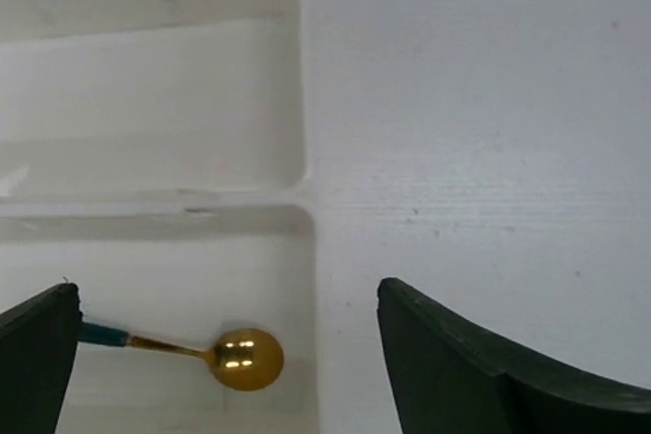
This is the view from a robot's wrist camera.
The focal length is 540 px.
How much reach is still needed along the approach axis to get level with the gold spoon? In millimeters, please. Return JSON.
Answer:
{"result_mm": 73}
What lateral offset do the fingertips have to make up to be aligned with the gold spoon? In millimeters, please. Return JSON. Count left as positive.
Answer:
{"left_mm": -5}
